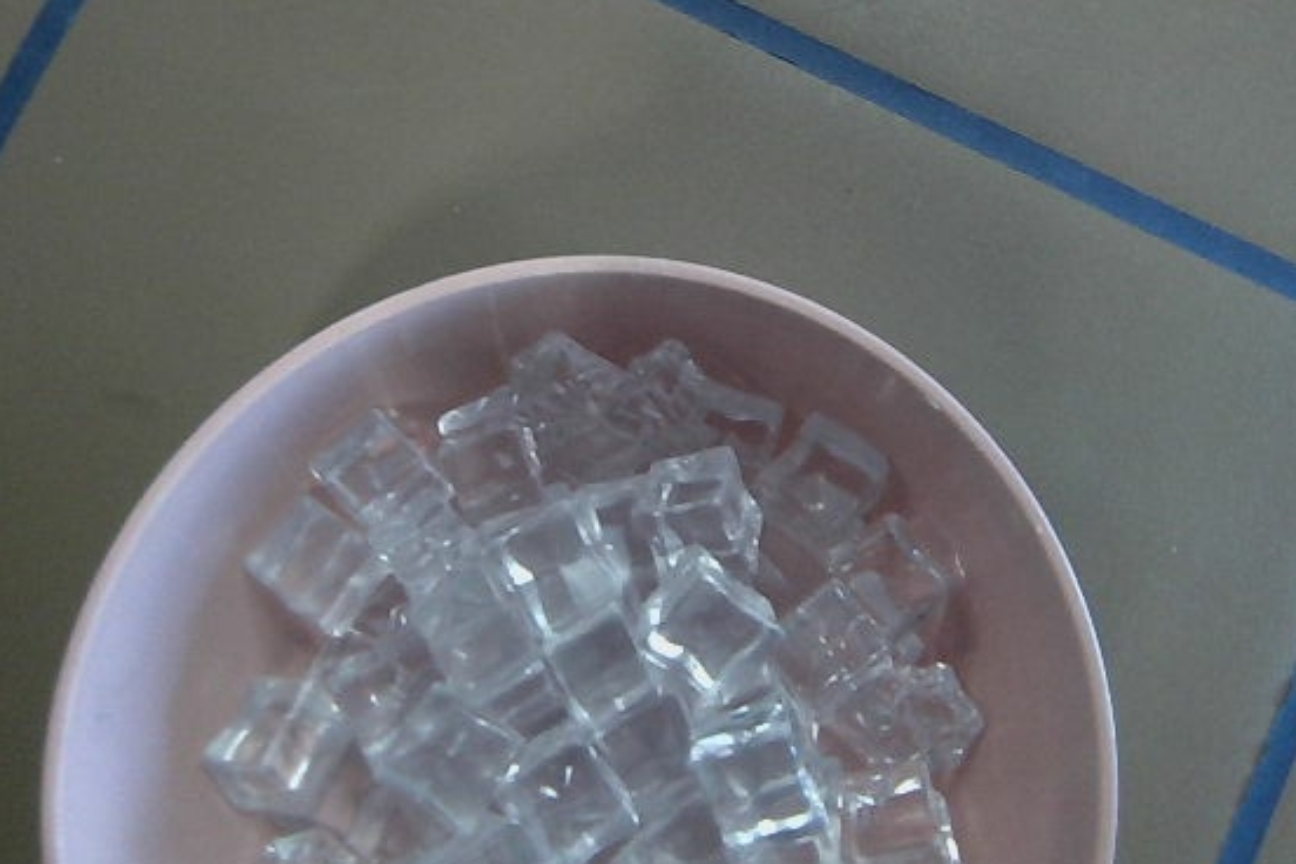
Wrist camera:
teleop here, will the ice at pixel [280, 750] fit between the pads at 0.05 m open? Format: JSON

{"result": true}

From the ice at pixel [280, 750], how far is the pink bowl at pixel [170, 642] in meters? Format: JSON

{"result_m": 0.041}

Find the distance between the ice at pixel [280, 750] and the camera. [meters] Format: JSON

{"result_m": 0.252}

